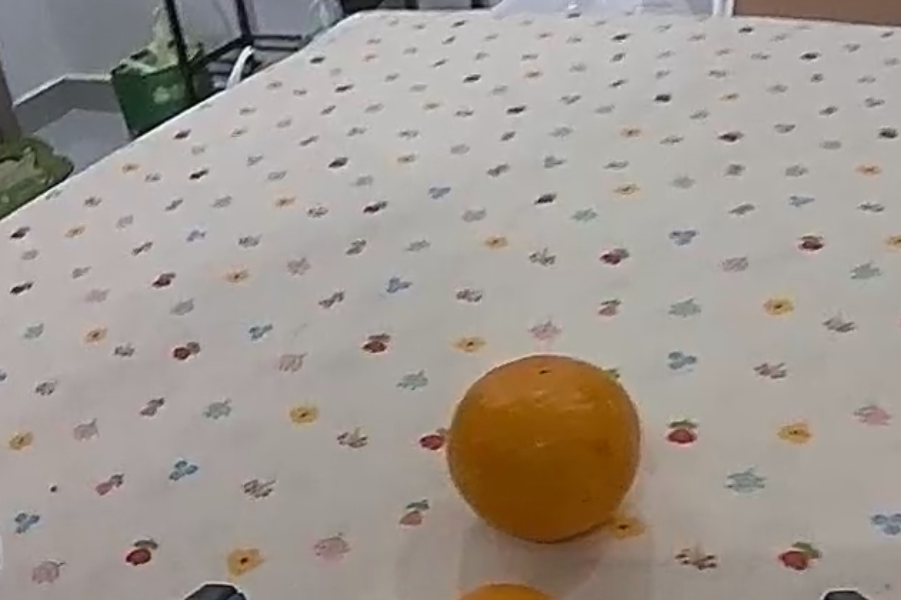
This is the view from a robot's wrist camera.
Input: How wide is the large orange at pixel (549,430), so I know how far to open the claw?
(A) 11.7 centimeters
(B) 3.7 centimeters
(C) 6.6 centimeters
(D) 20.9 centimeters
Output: B
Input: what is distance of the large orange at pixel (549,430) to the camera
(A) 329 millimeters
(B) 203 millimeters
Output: B
